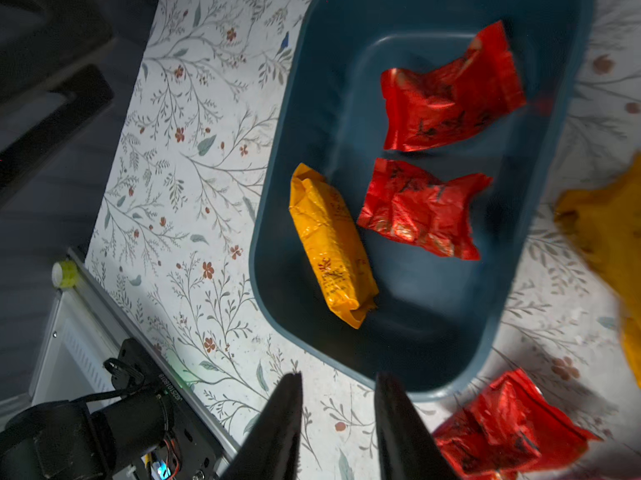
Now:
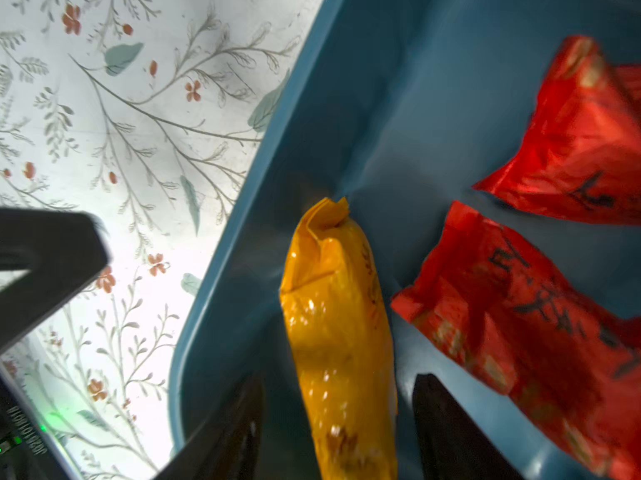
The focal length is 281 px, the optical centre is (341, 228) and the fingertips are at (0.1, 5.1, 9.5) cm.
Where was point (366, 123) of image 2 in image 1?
[327, 136]
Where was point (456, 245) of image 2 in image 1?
[380, 178]
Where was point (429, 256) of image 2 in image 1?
[366, 188]
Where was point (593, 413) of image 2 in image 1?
[435, 222]
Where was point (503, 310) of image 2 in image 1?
[397, 197]
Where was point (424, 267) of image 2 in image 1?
[365, 194]
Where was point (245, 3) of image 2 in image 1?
[263, 98]
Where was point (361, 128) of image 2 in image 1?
[324, 138]
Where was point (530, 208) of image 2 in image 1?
[410, 149]
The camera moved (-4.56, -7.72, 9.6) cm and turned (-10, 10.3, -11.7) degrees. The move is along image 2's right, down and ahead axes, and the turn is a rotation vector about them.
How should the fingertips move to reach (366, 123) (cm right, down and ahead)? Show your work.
Same point in image 1: (327, 136)
Lens distortion: small
With the camera's turn undone = (327, 136) rotated by (10, -10.3, 11.7) degrees = (299, 69)
Parallax in x = 299 - 366 = -67 px
Pixels from centre = 299 - 341 = -42 px
Depth = (focal length · move right - pixels from centre · move ahead) / parallax = (281 · (-4.56) - (-42) · 9.6) / (-67) = (-1281.36 - (-403.2)) / (-67) = -878.16 / (-67) = 13.1 cm
Right of the camera ≈ 1.2 cm
Down from the camera ≈ -4.6 cm
From the fingertips = (right, down, depth) - fingertips = (1.2, -4.6, 13.1) - (0.1, 5.1, 9.5) = (1.1, -9.7, 3.6) cm
Would the fingertips close on that exact spot? no
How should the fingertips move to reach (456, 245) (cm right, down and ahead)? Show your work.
Same point in image 1: (380, 178)
Lens distortion: small
With the camera's turn undone = (380, 178) rotated by (10, -10.3, 11.7) degrees = (345, 131)
Parallax in y = 131 - 245 = -114 px
Pixels from centre = 131 - 228 = -97 px
Depth = (focal length · move down - pixels from centre · move ahead) / parallax = (281 · (-7.72) - (-97) · 9.6) / (-114) = (-2169.32 - (-931.2)) / (-114) = -1238.12 / (-114) = 10.9 cm
Right of the camera = (x - centre x) · depth / focal length = (456 - 341) · 10.9 / 281 = 4.5 cm
Down from the camera = (y - centre y) · depth / focal length = (245 - 228) · 10.9 / 281 = 0.7 cm
From the fingertips = (right, down, depth) - fingertips = (4.5, 0.7, 10.9) - (0.1, 5.1, 9.5) = (4.4, -4.4, 1.4) cm
Would the fingertips close on that exact spot? no
